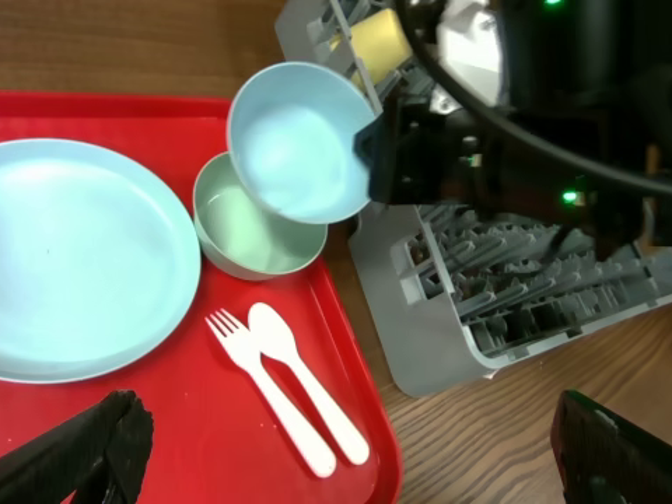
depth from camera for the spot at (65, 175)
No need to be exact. 36 cm
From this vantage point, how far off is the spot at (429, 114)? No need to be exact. 27 cm
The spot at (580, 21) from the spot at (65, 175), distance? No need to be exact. 36 cm
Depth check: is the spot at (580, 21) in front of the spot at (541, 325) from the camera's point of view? Yes
